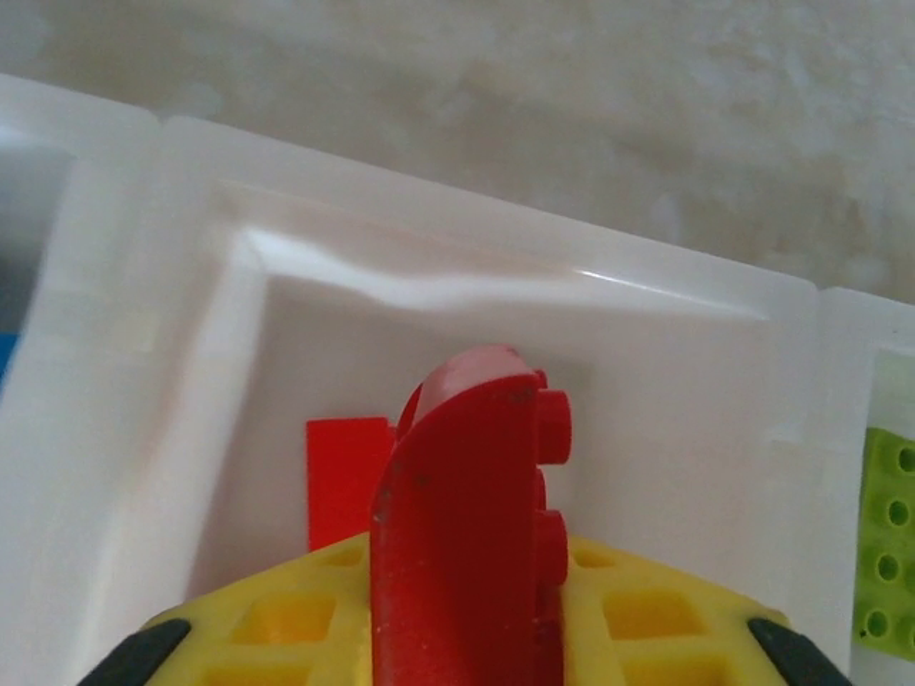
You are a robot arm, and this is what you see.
Vertical direction from the gripper axis to the red brick seen at column 472, row 486 in wrist view - up
